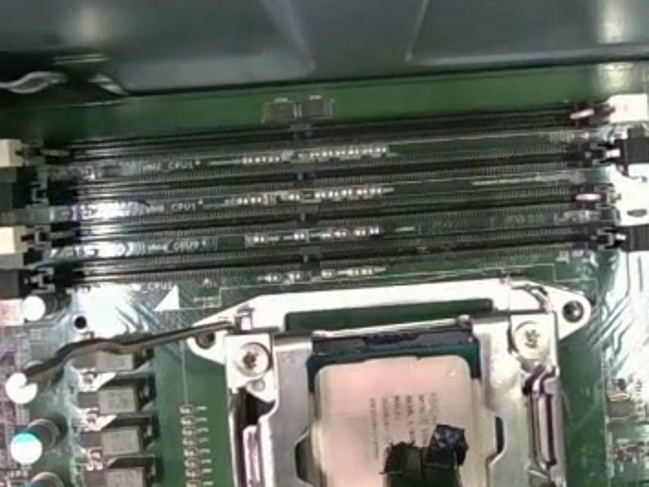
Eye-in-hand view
how far is the spot at (x=445, y=74) from the spot at (x=456, y=423) in real life 8.7 cm.
Give me the direct distance from the spot at (x=516, y=330) to the metal-framed socket @ (x=542, y=376). If it isn't there, say NOT_FOUND. 1.4 cm.
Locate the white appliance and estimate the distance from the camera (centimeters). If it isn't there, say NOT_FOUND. NOT_FOUND
Give a pixel on the cpu, and its distance along the optical axis in centimeters. If it isn't there, say NOT_FOUND. (x=364, y=405), 18.2 cm
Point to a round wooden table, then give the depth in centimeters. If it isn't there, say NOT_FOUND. NOT_FOUND
